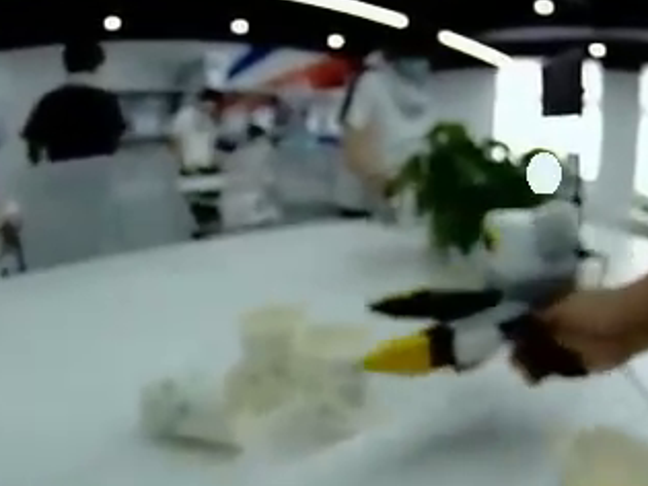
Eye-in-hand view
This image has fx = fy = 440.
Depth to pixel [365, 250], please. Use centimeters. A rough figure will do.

Approximately 106 cm.

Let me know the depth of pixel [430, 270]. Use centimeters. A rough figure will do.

89 cm from the camera.

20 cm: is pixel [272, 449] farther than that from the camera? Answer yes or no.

Yes.

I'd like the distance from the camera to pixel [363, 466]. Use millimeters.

That's 315 mm.

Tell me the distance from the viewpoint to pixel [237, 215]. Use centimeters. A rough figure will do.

278 cm.

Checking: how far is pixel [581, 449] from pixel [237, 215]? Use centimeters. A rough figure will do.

~270 cm

